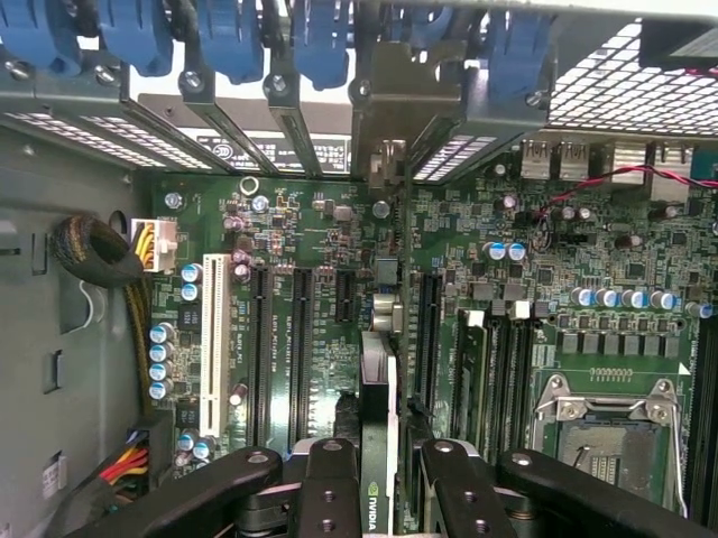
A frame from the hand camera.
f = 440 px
Report the depth value at the spot at 454,49. Roughly is fine.
=> I'd estimate 10 centimetres.
The spot at 198,281 closer than the spot at 472,499? True or false?
=> false
How do the spot at 405,129 and the spot at 224,474 compare, which is closer to the camera?
=> It's the spot at 224,474.
How far away does the spot at 180,406 sit from the point where this was shot? Roughly is fine.
=> 22 centimetres.
